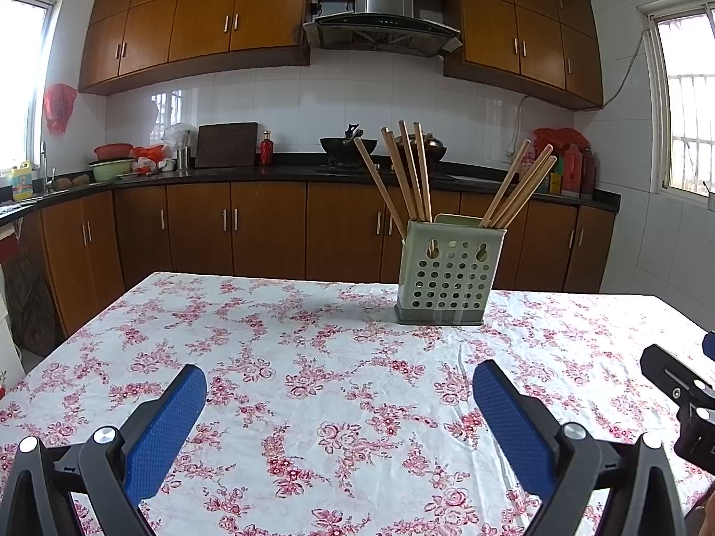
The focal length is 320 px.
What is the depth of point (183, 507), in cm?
15.4
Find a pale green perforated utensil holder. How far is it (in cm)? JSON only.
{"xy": [449, 257], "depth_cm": 38.6}
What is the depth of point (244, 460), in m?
0.205
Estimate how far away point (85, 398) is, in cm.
22.3
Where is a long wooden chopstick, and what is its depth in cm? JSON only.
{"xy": [388, 137], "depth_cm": 31.2}
